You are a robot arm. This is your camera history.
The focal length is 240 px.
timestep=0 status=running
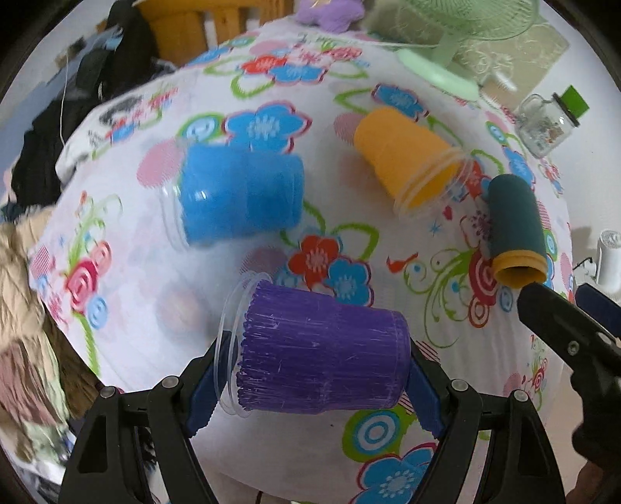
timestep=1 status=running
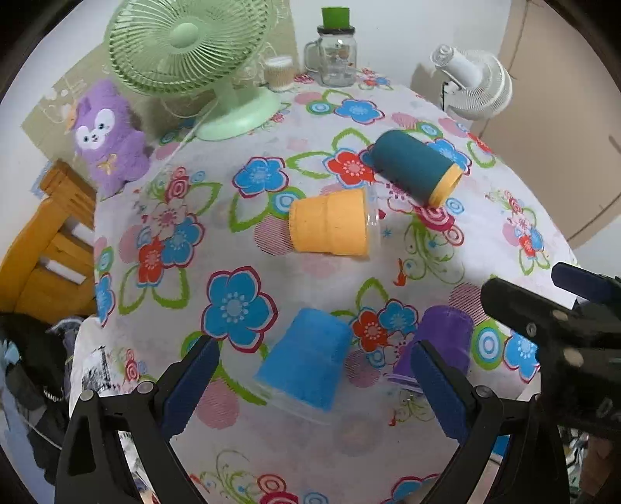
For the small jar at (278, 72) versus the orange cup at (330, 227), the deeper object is the small jar.
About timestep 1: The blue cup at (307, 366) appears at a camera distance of 15.9 cm.
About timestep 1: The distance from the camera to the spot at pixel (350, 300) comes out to 23.6 cm.
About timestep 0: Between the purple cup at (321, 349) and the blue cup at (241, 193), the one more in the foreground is the purple cup.
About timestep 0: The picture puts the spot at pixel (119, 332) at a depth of 14.3 cm.
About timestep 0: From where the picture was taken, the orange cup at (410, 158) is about 13.4 cm away.
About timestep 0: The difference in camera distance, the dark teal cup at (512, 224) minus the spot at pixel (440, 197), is -4.3 cm.
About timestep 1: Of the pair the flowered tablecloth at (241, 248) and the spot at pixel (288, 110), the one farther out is the spot at pixel (288, 110).
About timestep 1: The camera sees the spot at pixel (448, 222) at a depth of 25.8 cm.
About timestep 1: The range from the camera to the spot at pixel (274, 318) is 23.5 cm.
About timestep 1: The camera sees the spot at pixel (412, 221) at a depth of 26.2 cm.
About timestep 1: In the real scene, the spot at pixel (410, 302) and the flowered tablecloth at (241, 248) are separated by 19.6 cm, point to point.
